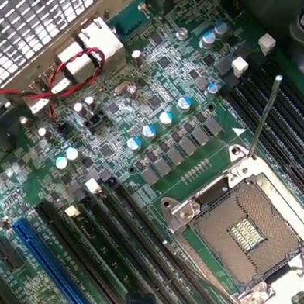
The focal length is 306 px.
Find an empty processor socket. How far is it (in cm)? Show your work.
Pixel: (248, 230)
Edges: (219, 199), (275, 271)
Apparent size = √((275 - 219)² + (271 - 199)²) = 91 px
True size ≈ 5.8 cm
Distance from the camera = focal length × true size / apparent size = 306 × 5.8 / 91 = 19.5 cm
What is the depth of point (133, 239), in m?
0.20
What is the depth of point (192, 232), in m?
0.20
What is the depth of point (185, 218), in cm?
19.8
